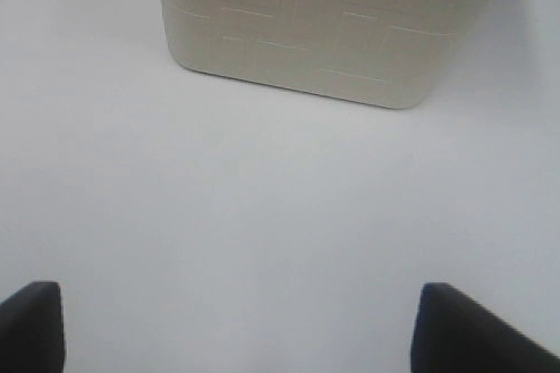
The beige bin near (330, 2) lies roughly 9 inches from the fingertips.
